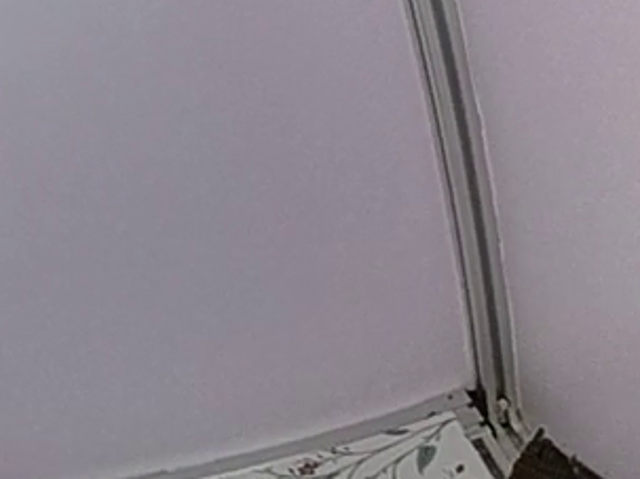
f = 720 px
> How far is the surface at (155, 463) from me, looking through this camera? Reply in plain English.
Estimated at 60.6cm.
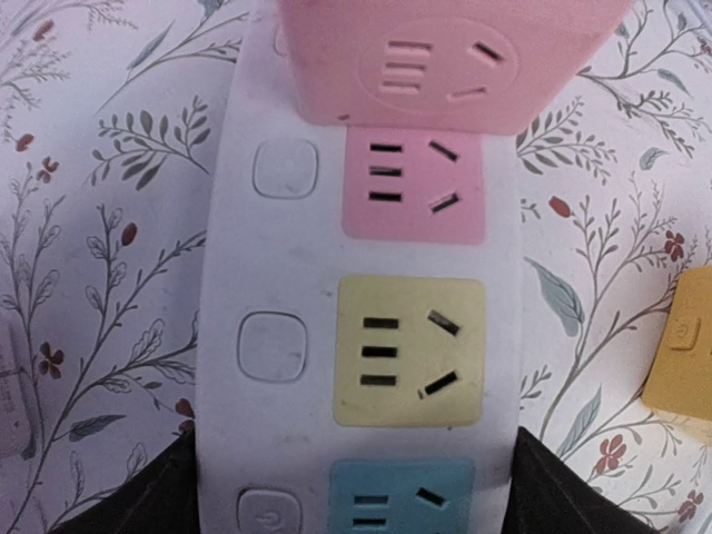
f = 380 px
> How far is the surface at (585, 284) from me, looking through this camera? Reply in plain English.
Estimated at 11.5cm.
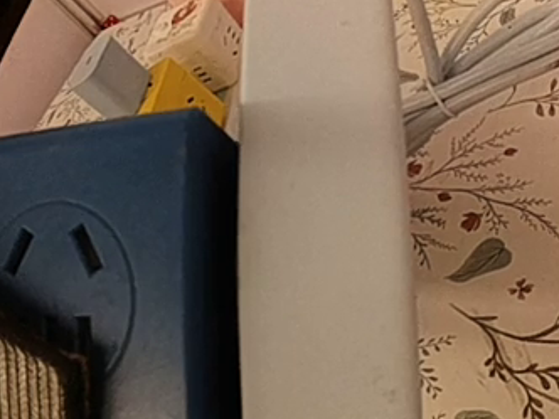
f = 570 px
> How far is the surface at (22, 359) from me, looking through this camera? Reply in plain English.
Estimated at 7.4cm.
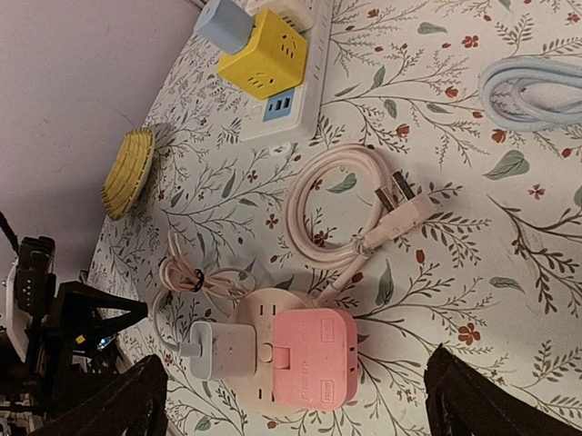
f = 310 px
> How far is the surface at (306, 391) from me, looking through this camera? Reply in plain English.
Estimated at 16.9cm.
